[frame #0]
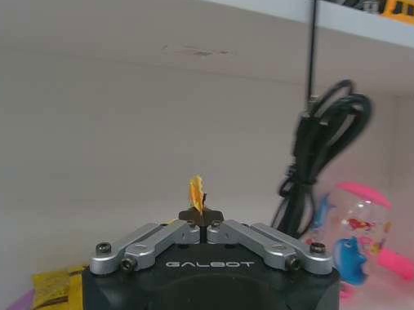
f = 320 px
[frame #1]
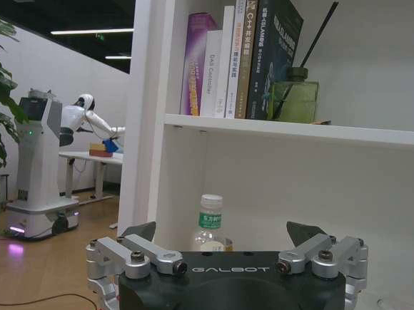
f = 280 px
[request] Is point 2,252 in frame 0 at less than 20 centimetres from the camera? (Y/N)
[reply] N
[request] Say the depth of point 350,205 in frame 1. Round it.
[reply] around 61 centimetres
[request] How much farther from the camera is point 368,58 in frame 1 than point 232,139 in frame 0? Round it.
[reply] 13 centimetres
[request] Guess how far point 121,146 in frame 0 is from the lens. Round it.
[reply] around 40 centimetres
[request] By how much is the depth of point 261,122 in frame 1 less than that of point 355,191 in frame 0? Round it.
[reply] 7 centimetres
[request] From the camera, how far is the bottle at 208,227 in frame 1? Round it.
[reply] around 49 centimetres
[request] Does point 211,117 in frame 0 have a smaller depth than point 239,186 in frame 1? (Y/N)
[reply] Y
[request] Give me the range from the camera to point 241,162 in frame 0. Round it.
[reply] around 48 centimetres
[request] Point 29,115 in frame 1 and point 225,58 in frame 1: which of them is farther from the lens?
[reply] point 29,115 in frame 1
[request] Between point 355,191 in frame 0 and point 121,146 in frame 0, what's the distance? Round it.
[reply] around 37 centimetres
